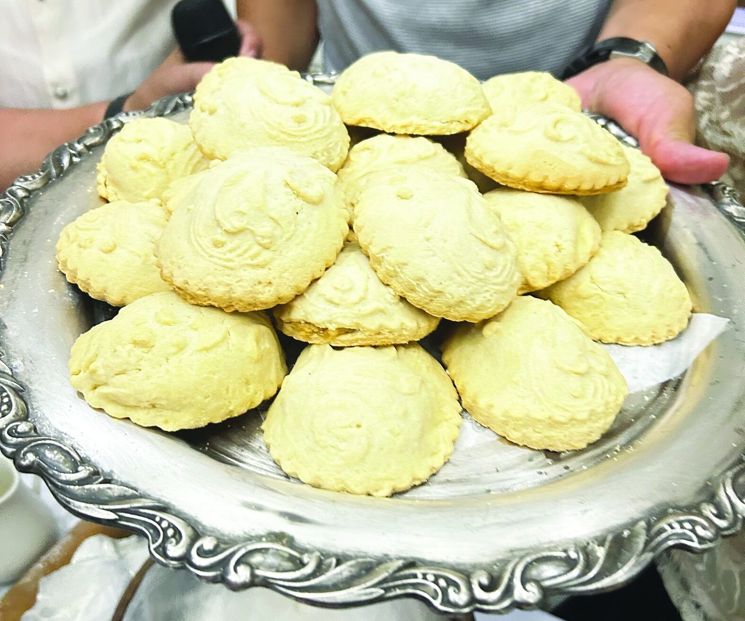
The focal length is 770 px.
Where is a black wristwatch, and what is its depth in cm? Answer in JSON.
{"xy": [616, 52], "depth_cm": 44.1}
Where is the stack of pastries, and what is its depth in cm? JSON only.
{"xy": [370, 267], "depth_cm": 28.0}
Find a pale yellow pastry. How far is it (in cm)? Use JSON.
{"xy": [177, 363], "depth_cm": 26.4}
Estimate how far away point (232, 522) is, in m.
0.234
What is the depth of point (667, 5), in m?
0.473
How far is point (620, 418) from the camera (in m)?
0.282
